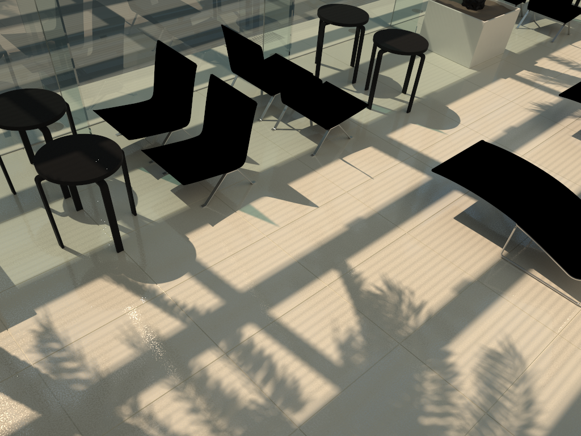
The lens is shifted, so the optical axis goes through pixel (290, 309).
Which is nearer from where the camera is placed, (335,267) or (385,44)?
(335,267)

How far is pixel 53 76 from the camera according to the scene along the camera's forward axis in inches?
200

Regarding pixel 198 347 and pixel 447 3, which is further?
pixel 447 3

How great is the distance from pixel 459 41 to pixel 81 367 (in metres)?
7.07

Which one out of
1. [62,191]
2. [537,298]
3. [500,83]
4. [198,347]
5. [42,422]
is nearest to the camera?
[42,422]

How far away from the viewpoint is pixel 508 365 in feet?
12.9

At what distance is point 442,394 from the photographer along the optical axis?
372 cm

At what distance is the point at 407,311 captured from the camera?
4.22 meters

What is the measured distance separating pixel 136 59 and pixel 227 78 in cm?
140

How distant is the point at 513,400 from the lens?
3733 millimetres

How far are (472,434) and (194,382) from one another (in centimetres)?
204

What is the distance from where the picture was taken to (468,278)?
455cm

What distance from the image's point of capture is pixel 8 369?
11.7 ft

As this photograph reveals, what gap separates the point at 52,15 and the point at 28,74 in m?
0.73

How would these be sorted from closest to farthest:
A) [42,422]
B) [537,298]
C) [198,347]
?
[42,422]
[198,347]
[537,298]

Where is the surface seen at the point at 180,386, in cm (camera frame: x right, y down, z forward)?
(-80, 56, 359)

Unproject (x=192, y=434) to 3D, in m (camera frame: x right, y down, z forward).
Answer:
(-0.67, 0.84, 3.36)

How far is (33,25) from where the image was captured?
4.69 metres

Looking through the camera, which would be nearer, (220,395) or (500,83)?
(220,395)

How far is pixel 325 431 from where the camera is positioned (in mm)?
3452

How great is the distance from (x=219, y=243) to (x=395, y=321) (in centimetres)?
176

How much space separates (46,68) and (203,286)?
2922 mm

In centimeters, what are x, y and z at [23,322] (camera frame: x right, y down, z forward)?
(-208, 10, 385)
